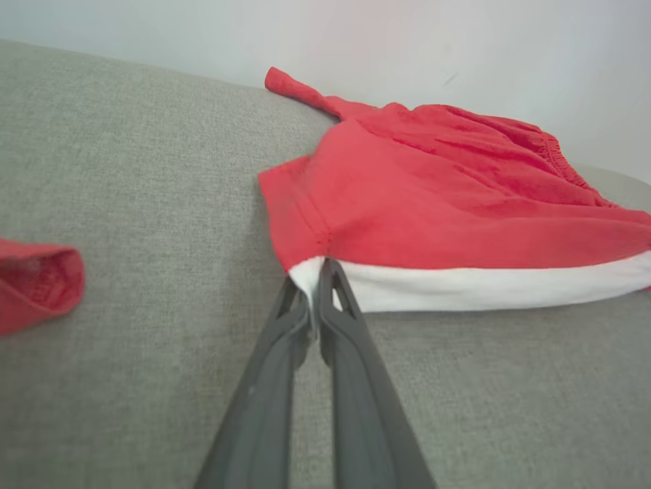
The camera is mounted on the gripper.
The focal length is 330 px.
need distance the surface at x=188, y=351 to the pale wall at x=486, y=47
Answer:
roughly 20.5 inches
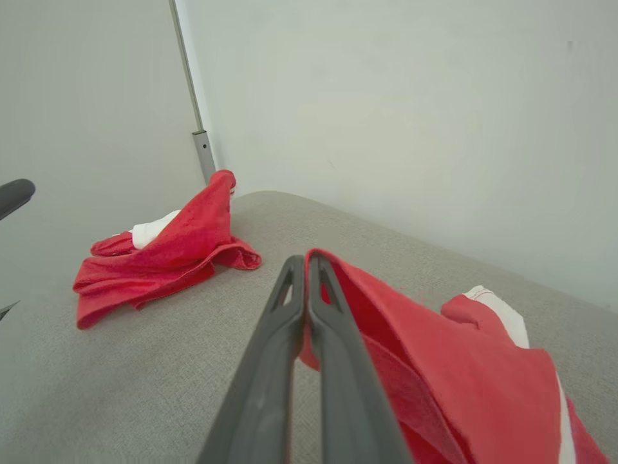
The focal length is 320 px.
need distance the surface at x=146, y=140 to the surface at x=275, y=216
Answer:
roughly 23.8 inches
